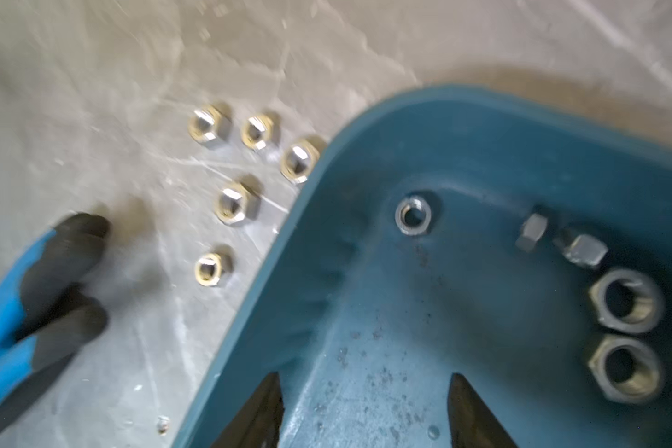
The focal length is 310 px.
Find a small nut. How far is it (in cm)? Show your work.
Position in the image: (412, 215)
Endpoints: (404, 233), (422, 198)
Span in pixels = sqrt((422 - 404)^2 + (233 - 198)^2) = 39 px
Actual span ≈ 2.0 cm
Depth = focal length * actual span / span in pixels = 310 * 2.0 / 39 = 15.9 cm
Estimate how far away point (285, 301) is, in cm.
13.2
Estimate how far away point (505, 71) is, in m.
0.17
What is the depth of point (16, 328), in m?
0.18
